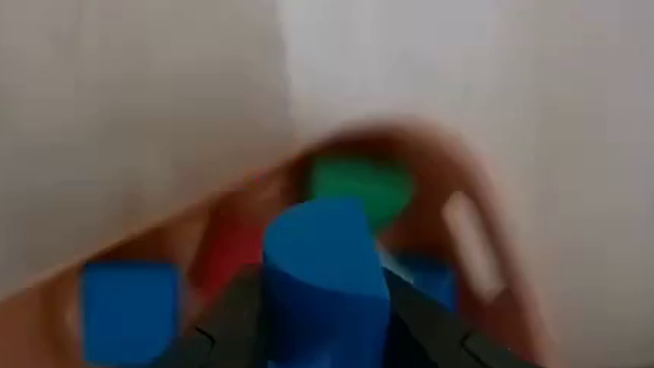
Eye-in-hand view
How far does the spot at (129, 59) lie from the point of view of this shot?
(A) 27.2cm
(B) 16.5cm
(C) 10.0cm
(B) 16.5cm
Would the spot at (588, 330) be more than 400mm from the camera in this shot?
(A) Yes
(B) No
(B) No
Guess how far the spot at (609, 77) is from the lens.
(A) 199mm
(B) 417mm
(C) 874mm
(A) 199mm
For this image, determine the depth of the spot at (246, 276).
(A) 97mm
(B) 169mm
(A) 97mm
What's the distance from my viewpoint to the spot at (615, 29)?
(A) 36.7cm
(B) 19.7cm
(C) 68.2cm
(B) 19.7cm
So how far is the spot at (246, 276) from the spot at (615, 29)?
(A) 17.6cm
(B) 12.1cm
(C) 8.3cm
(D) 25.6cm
(A) 17.6cm
